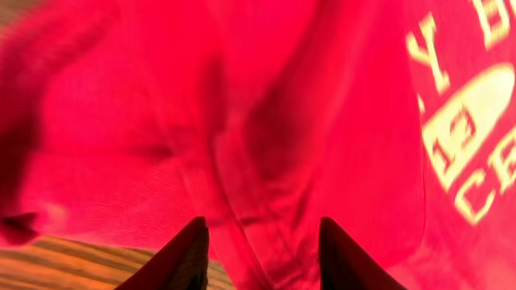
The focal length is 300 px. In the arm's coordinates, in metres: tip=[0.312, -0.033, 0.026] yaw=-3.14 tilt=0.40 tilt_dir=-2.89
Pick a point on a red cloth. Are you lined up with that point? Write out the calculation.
Red cloth: at (208, 87)
Where the gripper would land: (227, 171)
Gap right in the picture ≈ -0.007 m
Gap up in the picture ≈ 0.038 m
Picture right, in the arm's axes = (cos(yaw), sin(yaw)) = (cos(-3.14), sin(-3.14)) = (-1.000, -0.002)
Picture up, in the arm's axes = (-sin(yaw), cos(yaw)) = (0.002, -1.000)
Move = gap right × picture right + gap up × picture up = -0.007 × (-1.000, -0.002) + 0.038 × (0.002, -1.000) = (0.007, -0.038) m
Target = tip + move = (0.312, -0.033) + (0.007, -0.038) = (0.319, -0.071) m
Distance to move = √(0.007² + (-0.038)²) = 0.039 m
Lined up (within 0.02 m)? 0.039 ≥ 0.02, so no
